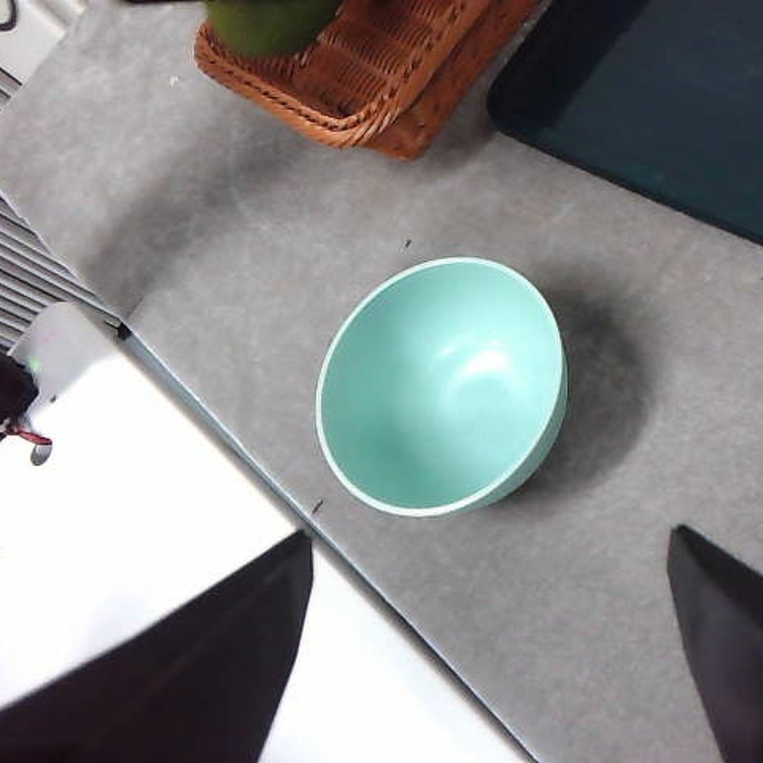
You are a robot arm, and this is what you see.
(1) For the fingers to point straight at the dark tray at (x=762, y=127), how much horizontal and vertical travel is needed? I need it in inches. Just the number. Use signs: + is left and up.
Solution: -5.3, 2.3
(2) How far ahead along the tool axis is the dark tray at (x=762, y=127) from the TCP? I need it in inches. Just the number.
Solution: 10.5
